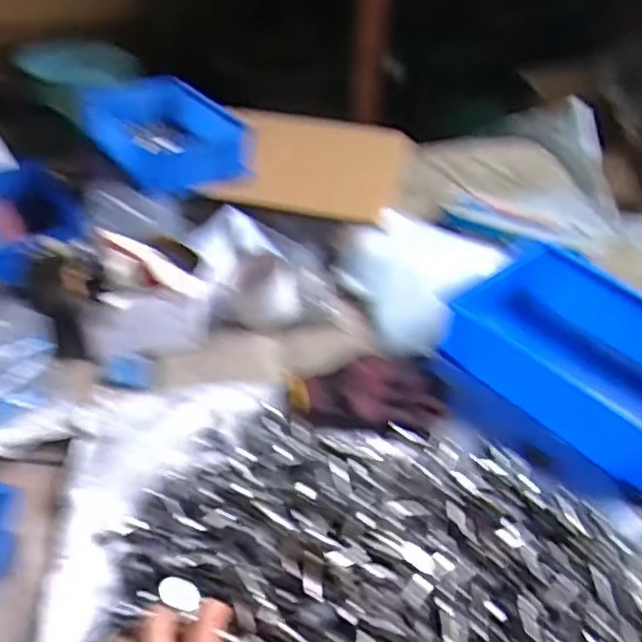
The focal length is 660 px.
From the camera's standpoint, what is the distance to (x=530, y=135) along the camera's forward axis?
1.413m

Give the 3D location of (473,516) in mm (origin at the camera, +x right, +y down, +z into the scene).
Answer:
(135, 173, 587)

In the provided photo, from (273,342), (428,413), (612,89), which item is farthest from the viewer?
(612,89)

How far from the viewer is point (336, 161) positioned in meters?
1.143

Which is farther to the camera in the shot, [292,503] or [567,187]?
[567,187]

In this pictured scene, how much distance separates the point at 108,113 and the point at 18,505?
0.699 metres

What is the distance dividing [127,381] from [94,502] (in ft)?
0.595

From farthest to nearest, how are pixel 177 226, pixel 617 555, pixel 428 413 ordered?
pixel 177 226, pixel 428 413, pixel 617 555

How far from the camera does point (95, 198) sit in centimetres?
90.5

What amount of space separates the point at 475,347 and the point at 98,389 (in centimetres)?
42.7

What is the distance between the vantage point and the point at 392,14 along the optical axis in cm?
257.5

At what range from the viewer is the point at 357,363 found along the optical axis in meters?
0.731

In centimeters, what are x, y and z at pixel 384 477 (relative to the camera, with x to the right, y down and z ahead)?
(5.8, 14.4, 60.9)

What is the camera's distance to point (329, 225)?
3.209ft

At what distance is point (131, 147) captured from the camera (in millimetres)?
1003

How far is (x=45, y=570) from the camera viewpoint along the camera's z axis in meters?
0.553

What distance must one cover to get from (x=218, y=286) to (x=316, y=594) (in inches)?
16.52

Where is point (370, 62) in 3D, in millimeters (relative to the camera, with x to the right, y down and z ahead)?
(99, -518, 1328)

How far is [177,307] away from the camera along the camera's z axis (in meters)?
0.780

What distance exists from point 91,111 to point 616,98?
1.464m

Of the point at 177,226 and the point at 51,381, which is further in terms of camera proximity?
the point at 177,226

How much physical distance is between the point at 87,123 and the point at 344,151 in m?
0.437

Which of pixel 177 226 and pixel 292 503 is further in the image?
pixel 177 226
